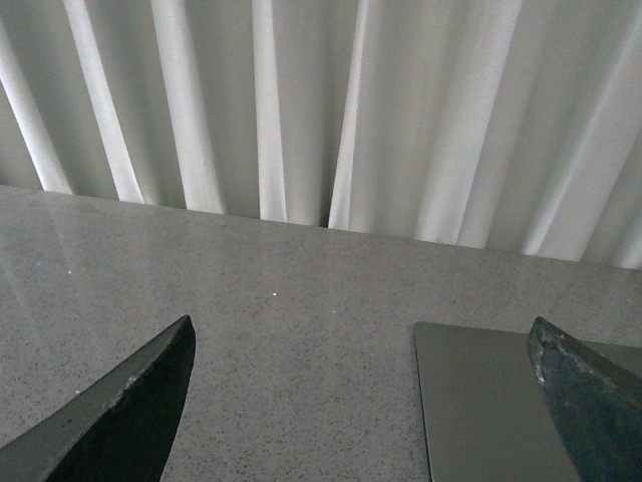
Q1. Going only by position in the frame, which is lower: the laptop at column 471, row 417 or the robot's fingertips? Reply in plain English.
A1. In the frame, the laptop at column 471, row 417 appears lower than the robot's fingertips.

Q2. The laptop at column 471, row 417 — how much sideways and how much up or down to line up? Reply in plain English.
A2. The horizontal and vertical correction to target the laptop at column 471, row 417 is 14.4 cm to the right and 27.8 cm down.

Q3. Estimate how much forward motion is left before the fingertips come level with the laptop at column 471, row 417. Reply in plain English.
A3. Along the tool axis, the laptop at column 471, row 417 sits beyond the tool tip by 18.3 cm.

